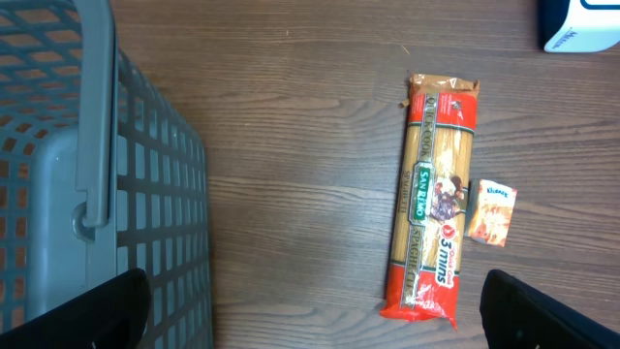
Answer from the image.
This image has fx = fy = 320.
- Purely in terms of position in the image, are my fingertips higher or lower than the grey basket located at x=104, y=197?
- Lower.
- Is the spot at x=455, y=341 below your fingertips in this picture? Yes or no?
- Yes.
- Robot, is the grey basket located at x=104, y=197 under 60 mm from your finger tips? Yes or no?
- No.
